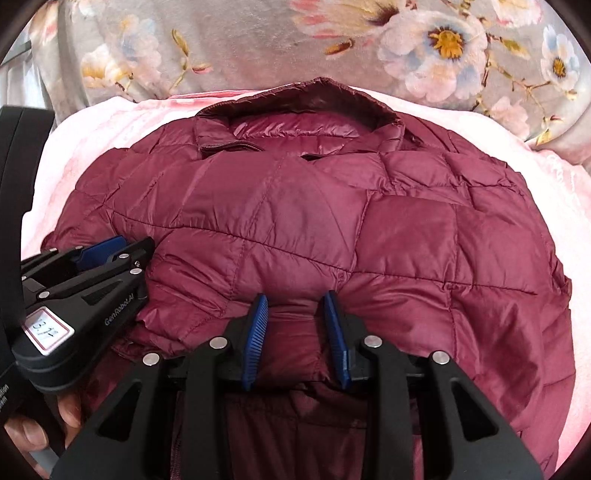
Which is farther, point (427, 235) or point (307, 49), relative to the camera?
point (307, 49)

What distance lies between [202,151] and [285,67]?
0.255m

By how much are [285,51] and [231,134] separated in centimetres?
21.8

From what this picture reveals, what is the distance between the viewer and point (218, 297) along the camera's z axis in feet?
0.376

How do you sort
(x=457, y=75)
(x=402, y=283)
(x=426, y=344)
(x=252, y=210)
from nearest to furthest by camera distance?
(x=426, y=344)
(x=402, y=283)
(x=252, y=210)
(x=457, y=75)

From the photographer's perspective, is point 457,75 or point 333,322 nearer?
point 333,322

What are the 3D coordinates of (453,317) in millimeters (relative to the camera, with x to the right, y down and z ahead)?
(81, 39, 92)

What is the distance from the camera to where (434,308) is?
0.310 ft

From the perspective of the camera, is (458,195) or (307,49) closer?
(458,195)

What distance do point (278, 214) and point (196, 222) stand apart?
5.4 centimetres

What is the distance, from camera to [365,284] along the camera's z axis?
110 millimetres

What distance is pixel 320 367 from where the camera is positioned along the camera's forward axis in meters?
0.084

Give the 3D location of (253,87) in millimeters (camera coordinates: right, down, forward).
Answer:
(-81, -296, 370)

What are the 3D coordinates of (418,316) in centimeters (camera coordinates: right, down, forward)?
(5.7, 3.6, 9.2)

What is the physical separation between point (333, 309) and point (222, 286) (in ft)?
0.193

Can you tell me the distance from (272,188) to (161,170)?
0.129m

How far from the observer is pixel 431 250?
10.8 cm

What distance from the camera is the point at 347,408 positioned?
0.076 m

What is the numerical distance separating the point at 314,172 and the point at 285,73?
32.9 centimetres

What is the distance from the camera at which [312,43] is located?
27.3 centimetres

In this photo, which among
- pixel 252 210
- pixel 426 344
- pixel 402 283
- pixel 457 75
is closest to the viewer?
pixel 426 344

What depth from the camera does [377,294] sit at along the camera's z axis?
104 millimetres

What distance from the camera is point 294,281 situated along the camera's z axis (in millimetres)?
113
